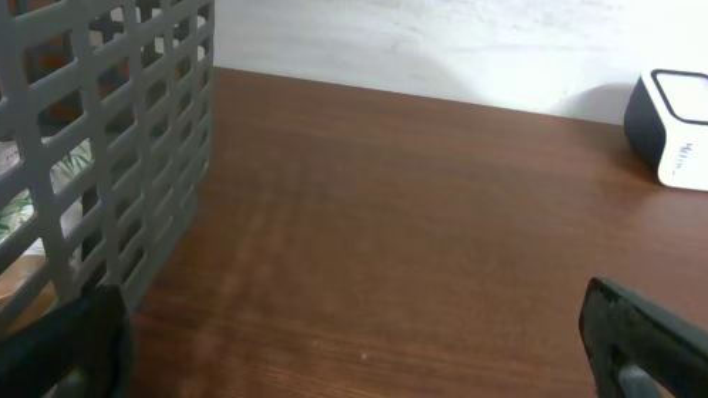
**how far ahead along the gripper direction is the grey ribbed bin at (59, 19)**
9.4 cm.

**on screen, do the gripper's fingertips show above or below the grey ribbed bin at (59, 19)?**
Below.

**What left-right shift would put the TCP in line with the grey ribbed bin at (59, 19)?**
Left: 10.6 cm.

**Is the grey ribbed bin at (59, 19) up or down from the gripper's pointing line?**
Up.

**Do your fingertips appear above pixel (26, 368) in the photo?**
Yes.

